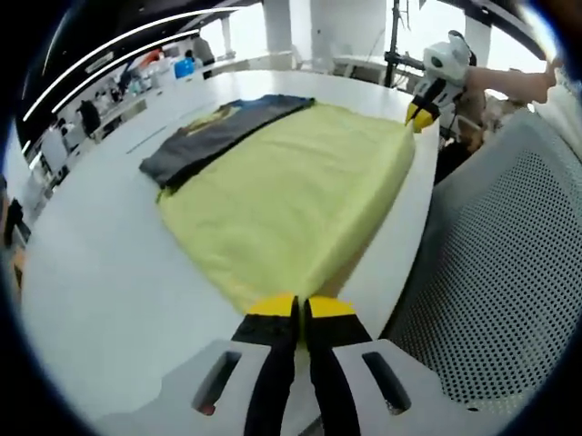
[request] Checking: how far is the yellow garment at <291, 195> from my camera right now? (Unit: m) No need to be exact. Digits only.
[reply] 0.19
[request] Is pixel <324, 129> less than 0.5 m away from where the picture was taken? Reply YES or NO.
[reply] YES
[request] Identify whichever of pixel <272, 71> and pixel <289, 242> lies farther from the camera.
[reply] pixel <272, 71>
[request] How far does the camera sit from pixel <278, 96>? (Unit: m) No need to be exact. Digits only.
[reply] 0.38
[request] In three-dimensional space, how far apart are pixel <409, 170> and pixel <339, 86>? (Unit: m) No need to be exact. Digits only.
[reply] 0.43
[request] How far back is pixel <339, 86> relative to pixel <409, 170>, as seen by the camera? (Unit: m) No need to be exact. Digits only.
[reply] 0.27
